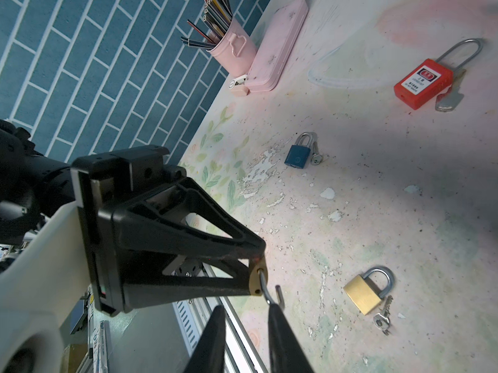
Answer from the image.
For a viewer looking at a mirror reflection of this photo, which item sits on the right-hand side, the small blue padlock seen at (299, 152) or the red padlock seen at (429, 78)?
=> the small blue padlock
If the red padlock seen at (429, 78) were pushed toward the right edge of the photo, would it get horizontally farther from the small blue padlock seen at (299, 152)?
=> yes
